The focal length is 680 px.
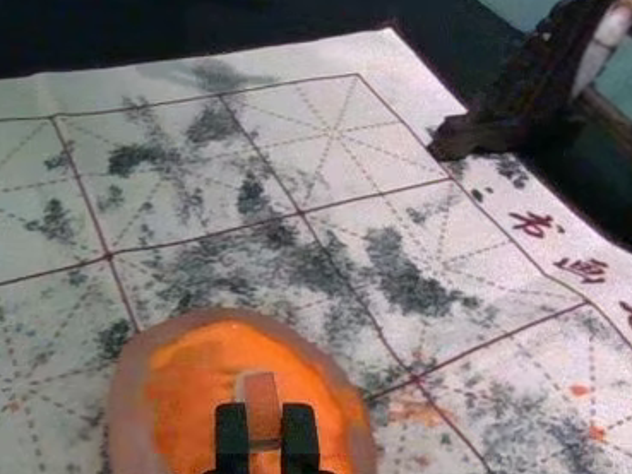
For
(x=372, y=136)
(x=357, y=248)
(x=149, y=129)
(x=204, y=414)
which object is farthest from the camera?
(x=372, y=136)

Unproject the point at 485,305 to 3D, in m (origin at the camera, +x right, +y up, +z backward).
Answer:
(0.077, -0.031, -0.323)

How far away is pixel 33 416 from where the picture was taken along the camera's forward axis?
0.235 metres

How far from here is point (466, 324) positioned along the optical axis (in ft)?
1.020

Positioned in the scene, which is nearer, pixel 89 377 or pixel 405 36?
pixel 89 377

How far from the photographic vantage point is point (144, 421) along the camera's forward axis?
0.754 ft

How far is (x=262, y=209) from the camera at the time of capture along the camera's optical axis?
33.2cm

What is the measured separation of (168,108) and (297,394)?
0.189 m

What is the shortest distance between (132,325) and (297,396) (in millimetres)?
74

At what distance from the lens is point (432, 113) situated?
42.1cm

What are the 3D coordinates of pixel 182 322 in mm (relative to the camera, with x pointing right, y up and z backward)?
(-52, -33, -260)

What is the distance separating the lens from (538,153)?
1.368 feet

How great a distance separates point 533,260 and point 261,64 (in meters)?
0.197

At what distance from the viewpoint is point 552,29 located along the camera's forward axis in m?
0.349

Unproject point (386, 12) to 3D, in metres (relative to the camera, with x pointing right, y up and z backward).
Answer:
(0.051, 0.165, -0.496)

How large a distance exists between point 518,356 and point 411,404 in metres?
0.055

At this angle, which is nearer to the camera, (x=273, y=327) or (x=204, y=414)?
(x=204, y=414)

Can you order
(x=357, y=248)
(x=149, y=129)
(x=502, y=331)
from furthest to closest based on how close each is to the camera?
1. (x=149, y=129)
2. (x=357, y=248)
3. (x=502, y=331)

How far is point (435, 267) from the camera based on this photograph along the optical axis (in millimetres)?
333

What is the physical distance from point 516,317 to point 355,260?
2.97 inches

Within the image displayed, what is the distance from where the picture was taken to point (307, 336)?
11.37 inches

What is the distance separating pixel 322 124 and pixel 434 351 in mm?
154
